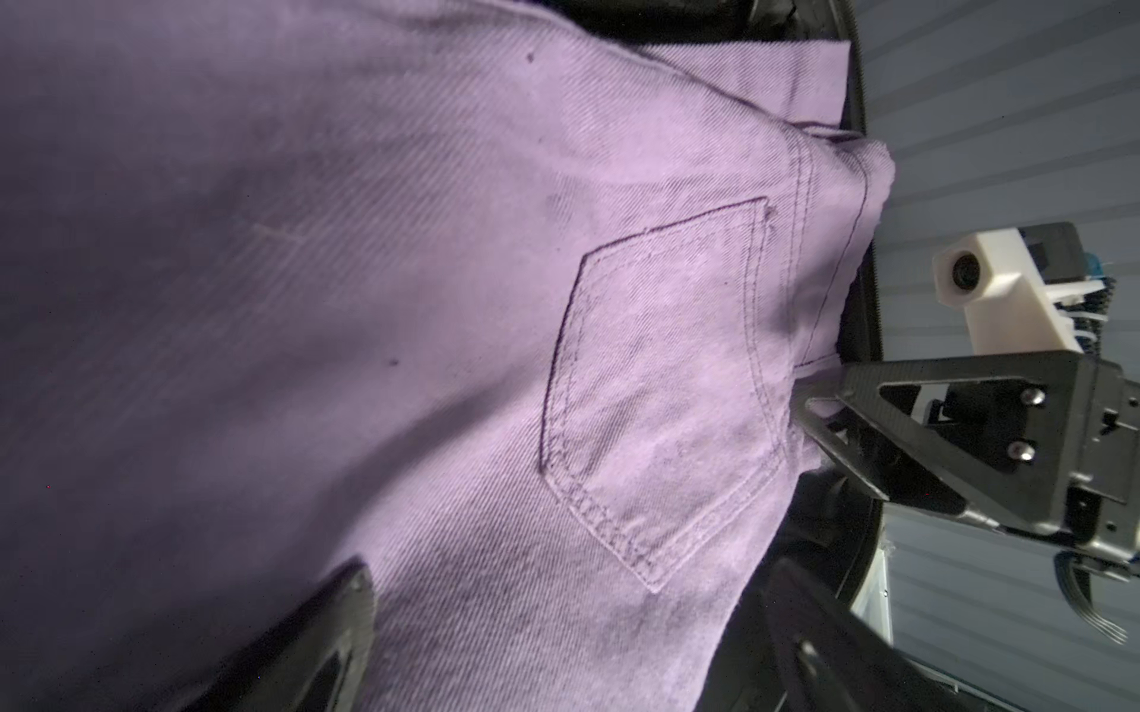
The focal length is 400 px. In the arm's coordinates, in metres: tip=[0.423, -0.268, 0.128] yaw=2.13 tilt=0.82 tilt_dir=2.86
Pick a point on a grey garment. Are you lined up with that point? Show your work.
Grey garment: pixel (429, 268)
Spot straight below the gripper: (511, 551)
Error right in the picture ≈ -0.028 m
Error up in the picture ≈ 0.071 m
Picture right, in the arm's axes = (cos(yaw), sin(yaw)) = (cos(2.13), sin(2.13)) = (-0.531, 0.848)
Picture up, in the arm's axes = (-sin(yaw), cos(yaw)) = (-0.848, -0.531)
Move = error right * picture right + error up * picture up = -0.028 * (-0.531, 0.848) + 0.071 * (-0.848, -0.531) = (-0.045, -0.061) m
New position = tip + move = (0.423, -0.268) + (-0.045, -0.061) = (0.378, -0.329) m
Length of the move = sqrt((-0.045)^2 + (-0.061)^2) = 0.076 m
Lined up (within 0.02 m)? 0.076 >= 0.02, so no
